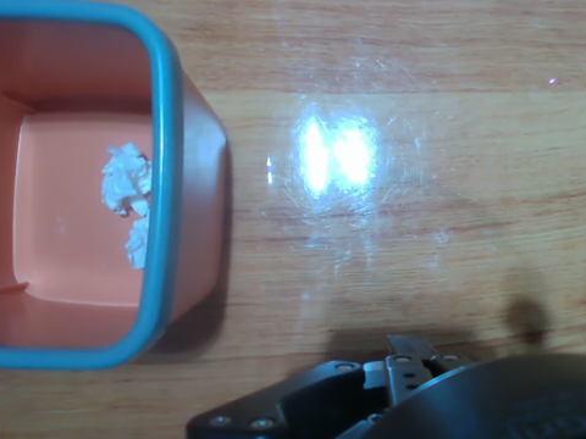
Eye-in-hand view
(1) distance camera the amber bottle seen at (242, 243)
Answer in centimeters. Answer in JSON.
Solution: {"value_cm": null}
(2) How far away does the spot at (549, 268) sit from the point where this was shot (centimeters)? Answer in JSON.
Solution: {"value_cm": 36.2}
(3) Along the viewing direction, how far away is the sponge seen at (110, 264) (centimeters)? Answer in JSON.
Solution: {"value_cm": null}
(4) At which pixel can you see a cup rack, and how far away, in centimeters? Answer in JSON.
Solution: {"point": null, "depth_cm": null}
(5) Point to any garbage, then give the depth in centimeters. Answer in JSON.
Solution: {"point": [127, 183], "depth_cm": 35.6}
